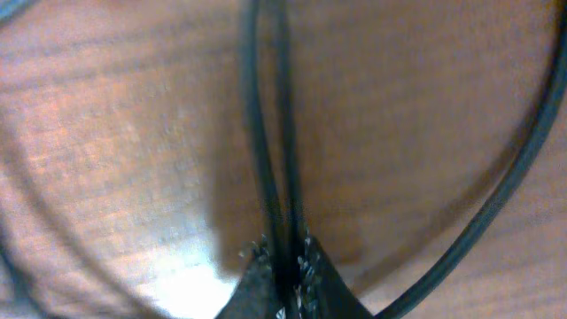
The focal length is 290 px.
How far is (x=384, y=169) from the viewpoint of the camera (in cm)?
9.4

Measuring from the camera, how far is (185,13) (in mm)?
91

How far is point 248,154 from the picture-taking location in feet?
0.300

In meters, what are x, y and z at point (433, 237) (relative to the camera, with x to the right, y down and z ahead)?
(0.052, 0.027, 0.097)

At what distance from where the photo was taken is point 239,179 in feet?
0.303

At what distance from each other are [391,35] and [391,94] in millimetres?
18

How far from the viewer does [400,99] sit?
0.092 metres

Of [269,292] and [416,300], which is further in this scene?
[416,300]

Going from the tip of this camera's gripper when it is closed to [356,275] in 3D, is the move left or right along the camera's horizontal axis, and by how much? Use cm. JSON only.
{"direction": "right", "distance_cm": 2.5}

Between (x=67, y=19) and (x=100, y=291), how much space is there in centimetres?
9.4

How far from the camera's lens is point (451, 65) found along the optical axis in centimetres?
9.0

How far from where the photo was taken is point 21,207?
101 mm

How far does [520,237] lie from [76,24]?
0.163 meters

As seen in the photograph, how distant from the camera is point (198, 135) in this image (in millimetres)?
95

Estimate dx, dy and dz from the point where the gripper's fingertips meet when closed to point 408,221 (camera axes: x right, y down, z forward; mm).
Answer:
(43, -14, 1)

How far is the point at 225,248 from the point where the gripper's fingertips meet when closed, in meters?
0.020

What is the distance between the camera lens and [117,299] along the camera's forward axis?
10.4 cm

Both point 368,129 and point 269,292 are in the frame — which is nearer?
point 269,292

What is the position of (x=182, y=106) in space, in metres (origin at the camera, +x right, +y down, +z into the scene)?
(-0.033, -0.017, 0.095)

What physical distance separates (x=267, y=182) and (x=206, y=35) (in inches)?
2.02

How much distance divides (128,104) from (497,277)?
13.8 cm

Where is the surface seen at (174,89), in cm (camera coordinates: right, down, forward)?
(-3.5, -2.2, 9.4)

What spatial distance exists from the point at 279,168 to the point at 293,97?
0.075 feet
